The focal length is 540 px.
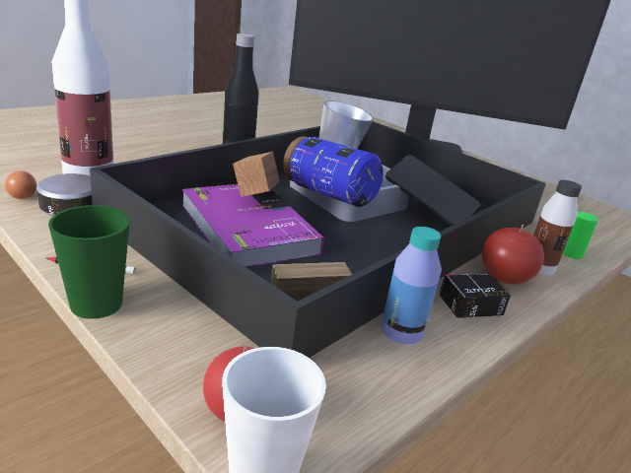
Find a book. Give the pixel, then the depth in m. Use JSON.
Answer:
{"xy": [251, 225], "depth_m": 0.740}

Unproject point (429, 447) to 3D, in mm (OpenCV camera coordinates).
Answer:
(350, 650, 1655)

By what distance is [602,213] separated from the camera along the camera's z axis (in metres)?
1.032

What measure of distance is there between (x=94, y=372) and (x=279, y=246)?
1.318 metres

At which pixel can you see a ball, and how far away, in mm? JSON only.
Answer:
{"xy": [20, 184], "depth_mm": 762}

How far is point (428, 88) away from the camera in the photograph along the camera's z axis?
1.160 m

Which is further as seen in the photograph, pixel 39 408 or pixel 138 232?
pixel 39 408

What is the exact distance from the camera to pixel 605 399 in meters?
1.955

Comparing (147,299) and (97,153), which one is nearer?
(147,299)

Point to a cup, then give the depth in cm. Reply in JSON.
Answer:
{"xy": [92, 258], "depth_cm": 52.7}

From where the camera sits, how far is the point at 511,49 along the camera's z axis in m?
1.101

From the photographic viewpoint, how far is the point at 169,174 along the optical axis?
2.688 ft

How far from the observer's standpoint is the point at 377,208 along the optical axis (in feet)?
2.866

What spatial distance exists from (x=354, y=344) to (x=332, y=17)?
788 millimetres

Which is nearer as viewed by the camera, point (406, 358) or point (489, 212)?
point (406, 358)

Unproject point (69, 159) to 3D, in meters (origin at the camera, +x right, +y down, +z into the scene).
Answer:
(-0.372, -0.117, 0.815)

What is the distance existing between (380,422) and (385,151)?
715 millimetres

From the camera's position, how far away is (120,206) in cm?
69.6

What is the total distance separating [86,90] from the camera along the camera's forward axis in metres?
0.769

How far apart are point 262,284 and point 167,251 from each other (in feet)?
0.558

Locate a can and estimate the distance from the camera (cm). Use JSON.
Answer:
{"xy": [64, 192], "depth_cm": 74.4}
